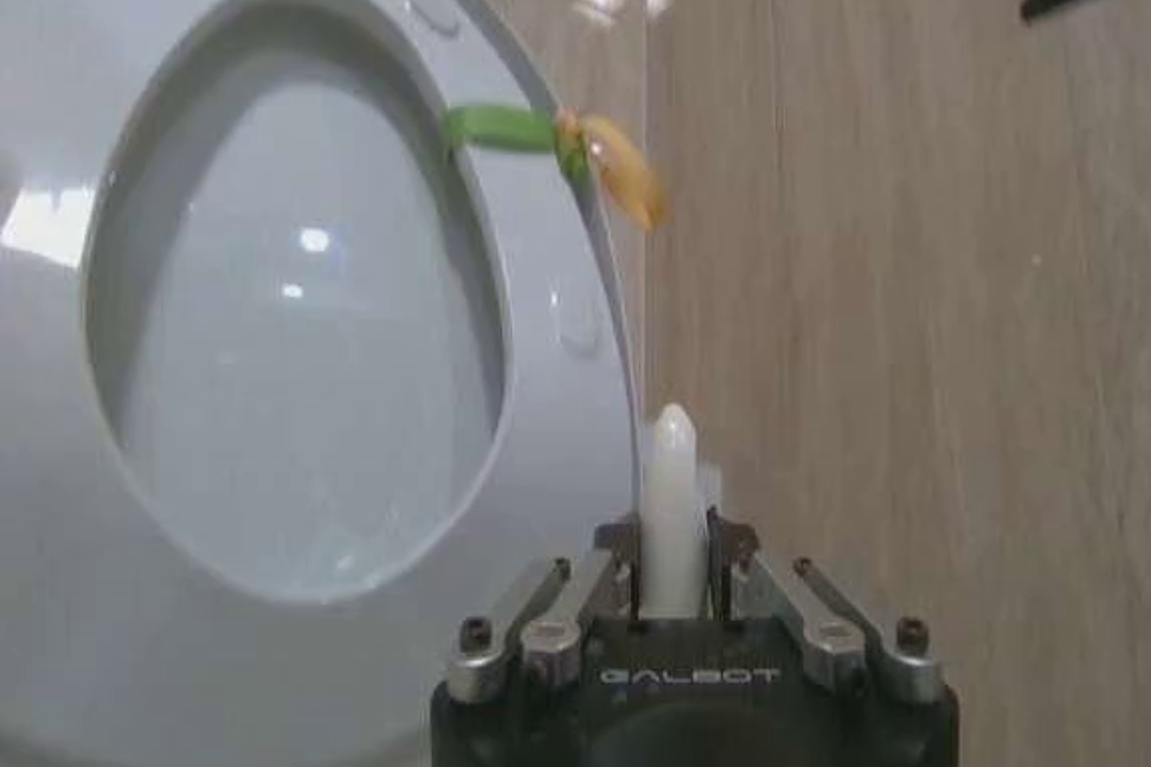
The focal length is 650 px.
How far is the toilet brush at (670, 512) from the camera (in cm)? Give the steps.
Physical span ≈ 1.9 cm
Opposite edges: (639, 512), (706, 512)
Span in pixels = 706 − 639 = 67 px
Distance from the camera = focal length × physical span ÷ span in pixels = 650 × 1.9 ÷ 67 = 18.4 cm
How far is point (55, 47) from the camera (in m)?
0.32
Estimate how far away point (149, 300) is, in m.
0.36
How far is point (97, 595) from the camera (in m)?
0.27
